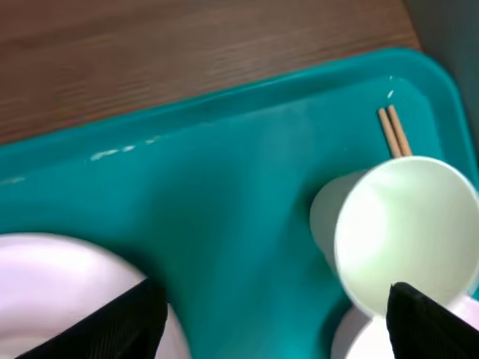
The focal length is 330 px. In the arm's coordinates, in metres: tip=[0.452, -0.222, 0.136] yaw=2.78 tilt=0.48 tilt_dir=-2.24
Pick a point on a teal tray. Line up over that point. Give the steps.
Teal tray: pixel (181, 182)
Spot straight below the gripper: (247, 228)
Offset right in the image ≈ -0.045 m
Offset up in the image ≈ 0.031 m
Image right, in the arm's axes = (cos(yaw), sin(yaw)) = (cos(2.78), sin(2.78)) = (-0.935, 0.354)
Image up, in the arm's axes = (-sin(yaw), cos(yaw)) = (-0.354, -0.935)
Move = offset right * image right + offset up * image up = -0.045 * (-0.935, 0.354) + 0.031 * (-0.354, -0.935) = (0.031, -0.045) m
New position = tip + move = (0.452, -0.222) + (0.031, -0.045) = (0.483, -0.267) m
Length of the move = sqrt(0.031^2 + (-0.045)^2) = 0.055 m
Lined up before moving (within 0.02 m)? 0.055 >= 0.02, so no
